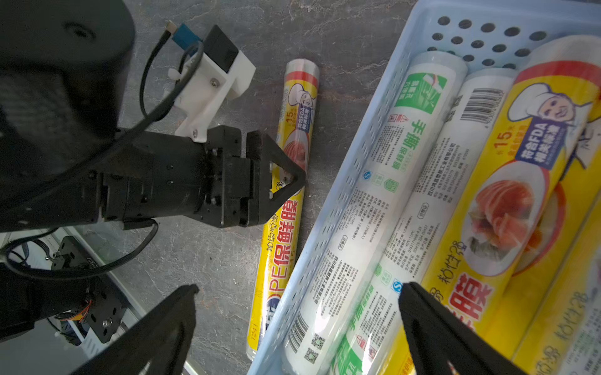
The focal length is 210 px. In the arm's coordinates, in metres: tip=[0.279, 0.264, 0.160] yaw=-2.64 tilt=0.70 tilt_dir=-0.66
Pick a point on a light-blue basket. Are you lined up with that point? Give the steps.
Light-blue basket: at (541, 20)
Spot straight below the gripper: (334, 261)
Offset right in the picture ≈ 0.147 m
Offset up in the picture ≈ 0.158 m
Picture right, in the arm's axes = (cos(yaw), sin(yaw)) = (cos(-2.64), sin(-2.64)) = (-0.877, -0.481)
Picture up, in the arm's axes = (-sin(yaw), cos(yaw)) = (0.481, -0.877)
Move = offset right * picture right + offset up * picture up = 0.147 * (-0.877, -0.481) + 0.158 * (0.481, -0.877) = (-0.053, -0.209) m
Goal = tip + move = (0.279, 0.264) + (-0.053, -0.209) = (0.226, 0.055) m
Distance to move = sqrt((-0.053)^2 + (-0.209)^2) = 0.216 m
Lined up (within 0.02 m)? 0.216 >= 0.02, so no
